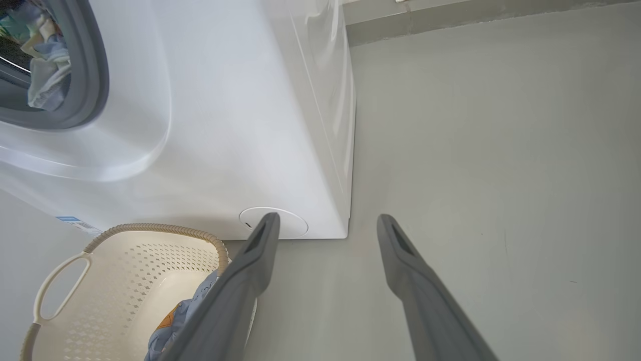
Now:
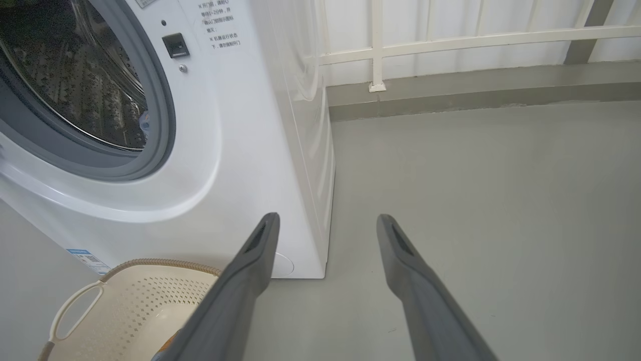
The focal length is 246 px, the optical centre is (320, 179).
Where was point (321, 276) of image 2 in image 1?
[343, 235]
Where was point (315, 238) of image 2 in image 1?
[333, 191]
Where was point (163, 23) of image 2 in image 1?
out of view
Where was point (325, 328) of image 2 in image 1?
[351, 297]
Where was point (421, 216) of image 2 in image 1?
[472, 156]
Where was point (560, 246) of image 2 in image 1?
out of view
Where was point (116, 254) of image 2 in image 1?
[105, 220]
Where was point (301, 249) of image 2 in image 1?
[315, 206]
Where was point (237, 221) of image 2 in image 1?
[223, 174]
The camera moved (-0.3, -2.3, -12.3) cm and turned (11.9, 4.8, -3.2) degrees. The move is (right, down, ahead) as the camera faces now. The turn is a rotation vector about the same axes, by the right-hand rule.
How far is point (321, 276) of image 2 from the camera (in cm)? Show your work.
In image 1: (343, 235)
Lens distortion: small
Corrected for the turn = (343, 235) rotated by (-11.9, -4.8, 3.2) degrees = (318, 293)
Parallax in y = 293 - 276 = 17 px
Pixels from centre = 293 - 179 = 114 px
Depth = (focal length * move down - pixels from centre * move ahead) / parallax = (246 * (-2.3) - 114 * (-12.3)) / 17 = (-565.8 - (-1402.2)) / 17 = 836.4 / 17 = 49.2 cm
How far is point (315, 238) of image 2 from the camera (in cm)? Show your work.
In image 1: (333, 191)
Lens distortion: small
Corrected for the turn = (333, 191) rotated by (-11.9, -4.8, 3.2) degrees = (310, 244)
Parallax in y = 244 - 238 = 6 px, too small to triangulate
Depth by eye ~ 41.8 cm
